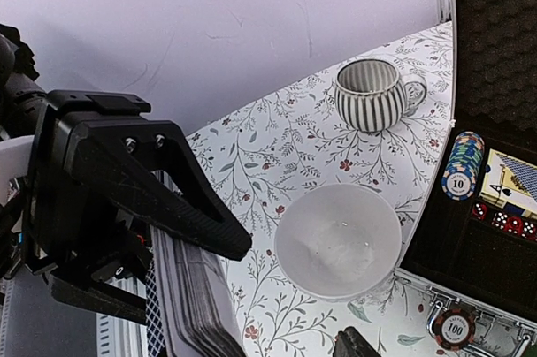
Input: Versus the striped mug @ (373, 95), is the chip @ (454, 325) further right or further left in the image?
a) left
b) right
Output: b
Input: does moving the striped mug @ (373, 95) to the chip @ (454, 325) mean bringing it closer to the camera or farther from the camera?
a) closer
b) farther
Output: a
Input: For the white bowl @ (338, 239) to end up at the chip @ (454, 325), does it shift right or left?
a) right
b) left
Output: a
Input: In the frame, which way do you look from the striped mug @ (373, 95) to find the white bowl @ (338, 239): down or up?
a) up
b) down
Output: b
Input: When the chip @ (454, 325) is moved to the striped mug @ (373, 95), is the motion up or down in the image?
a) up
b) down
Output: a
